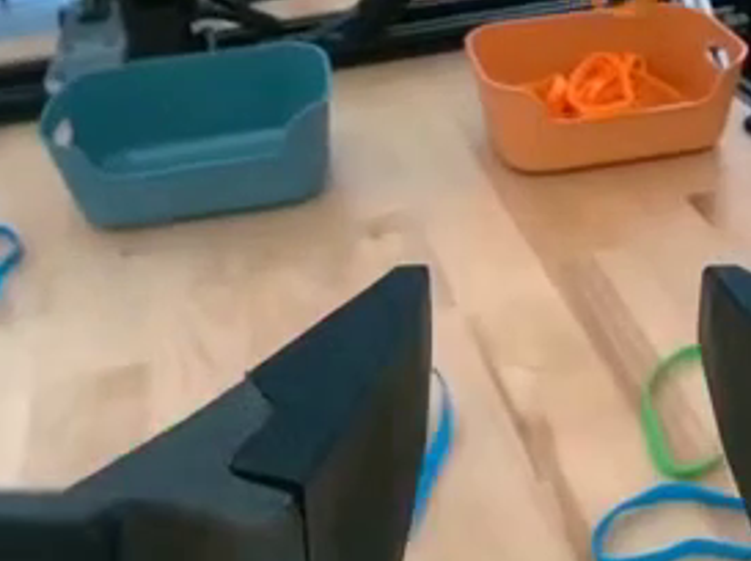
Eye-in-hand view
In camera terms, the target is the orange plastic basket at (521, 48): what left/right, up/down and forward/back move should the teal basket at (185, 138) make to get there? [millimetres] Use signs: + is right and down and forward. Answer: (208, -58, 14)
Is the orange plastic basket at (521, 48) narrow enough for the robot's fingers, which open to 77 millimeters? Answer: nope
Is the teal basket at (185, 138) less than 92 millimeters wide from edge to edge? Answer: nope
